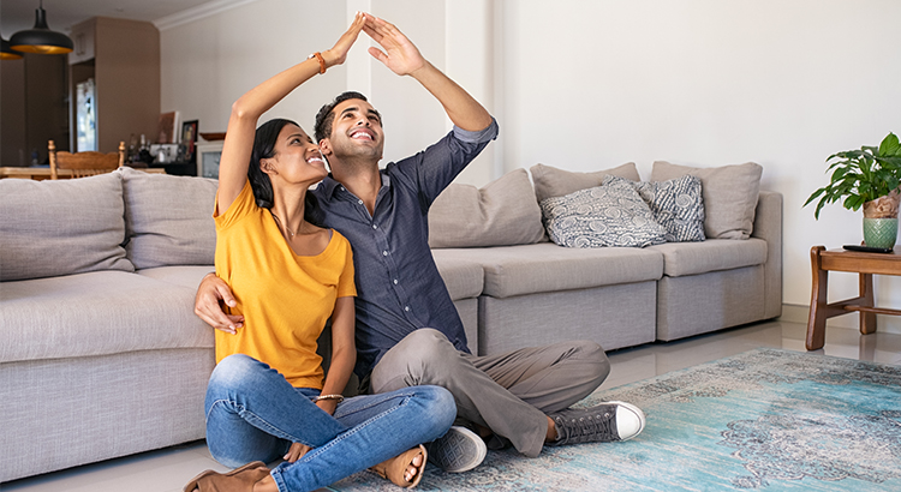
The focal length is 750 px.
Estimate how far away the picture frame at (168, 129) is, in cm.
890.6
